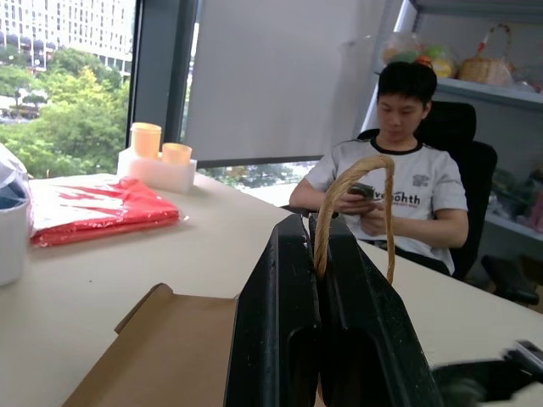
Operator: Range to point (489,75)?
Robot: 116.0 centimeters
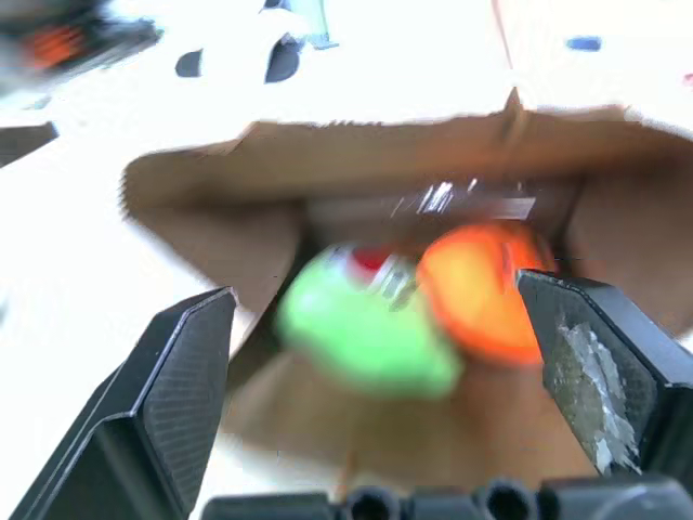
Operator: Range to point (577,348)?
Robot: 7.9 centimeters
